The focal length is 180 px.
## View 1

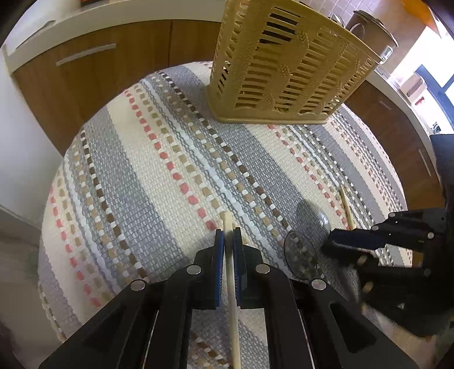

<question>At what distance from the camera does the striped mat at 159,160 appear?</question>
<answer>0.157 m from the camera.</answer>
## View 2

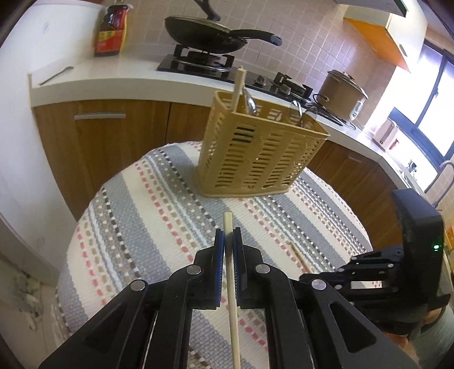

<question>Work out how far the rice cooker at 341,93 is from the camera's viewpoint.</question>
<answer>Roughly 0.722 m from the viewpoint.</answer>
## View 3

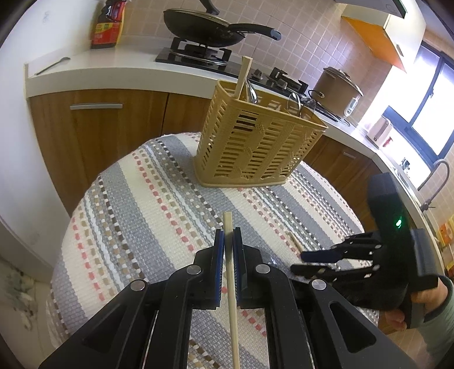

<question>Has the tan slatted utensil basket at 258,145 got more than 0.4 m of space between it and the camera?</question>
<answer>No.</answer>
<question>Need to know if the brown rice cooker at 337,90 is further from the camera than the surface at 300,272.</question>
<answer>Yes.</answer>
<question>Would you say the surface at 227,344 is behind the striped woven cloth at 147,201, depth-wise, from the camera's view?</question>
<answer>No.</answer>
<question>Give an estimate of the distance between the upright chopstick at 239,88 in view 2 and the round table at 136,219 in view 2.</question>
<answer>Just about 0.205 m.</answer>
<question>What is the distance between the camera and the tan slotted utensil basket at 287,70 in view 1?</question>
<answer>It's about 0.134 m away.</answer>
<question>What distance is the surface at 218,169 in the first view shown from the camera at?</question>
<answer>Roughly 0.168 m.</answer>
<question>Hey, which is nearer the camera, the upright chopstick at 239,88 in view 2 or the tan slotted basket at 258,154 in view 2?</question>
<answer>The upright chopstick is closer to the camera.</answer>
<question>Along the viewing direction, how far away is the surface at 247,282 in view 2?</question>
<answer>Roughly 0.076 m from the viewpoint.</answer>
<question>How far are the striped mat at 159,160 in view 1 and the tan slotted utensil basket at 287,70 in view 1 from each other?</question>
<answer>About 0.146 m, straight-line.</answer>
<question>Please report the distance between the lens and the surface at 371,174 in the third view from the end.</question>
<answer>Roughly 0.228 m.</answer>
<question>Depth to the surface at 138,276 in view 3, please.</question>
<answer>The surface at 138,276 in view 3 sits about 0.161 m away.</answer>
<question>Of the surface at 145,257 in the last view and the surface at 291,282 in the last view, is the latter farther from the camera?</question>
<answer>No.</answer>
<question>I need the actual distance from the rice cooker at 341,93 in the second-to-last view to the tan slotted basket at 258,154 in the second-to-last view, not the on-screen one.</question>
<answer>approx 0.868 m</answer>
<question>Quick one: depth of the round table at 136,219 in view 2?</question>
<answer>0.219 m from the camera.</answer>
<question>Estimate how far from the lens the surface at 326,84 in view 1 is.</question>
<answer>About 0.156 m.</answer>
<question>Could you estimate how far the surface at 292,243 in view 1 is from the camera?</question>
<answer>I'd estimate 0.155 m.</answer>
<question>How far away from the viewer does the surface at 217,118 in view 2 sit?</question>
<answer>It's 0.208 m away.</answer>
